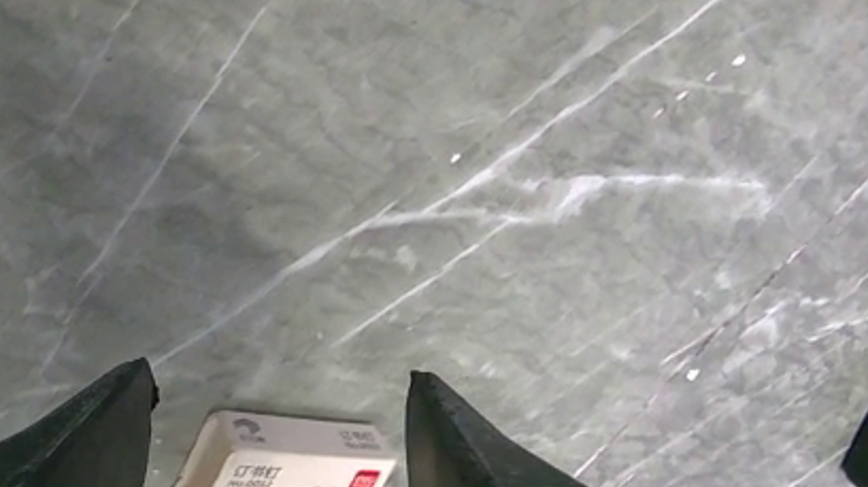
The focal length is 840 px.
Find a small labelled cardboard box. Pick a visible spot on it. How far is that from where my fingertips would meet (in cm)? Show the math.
Where the fingertips would meet: pixel (278, 383), depth ~ 14.9 cm
Small labelled cardboard box: pixel (260, 471), depth ~ 21.4 cm
Ahead = object depth - fingertip depth = 21.4 - 14.9 = 6.5 cm
Right of the fingertips ~ -0.7 cm
Down from the fingertips ~ 3.0 cm
Total distance = sqrt(ahead**2 + right**2 + down**2) = sqrt(6.5**2 + (-0.7)**2 + 3.0**2) = 7.2 cm
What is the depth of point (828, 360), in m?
0.359
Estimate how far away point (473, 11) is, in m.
0.189
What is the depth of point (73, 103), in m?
0.162
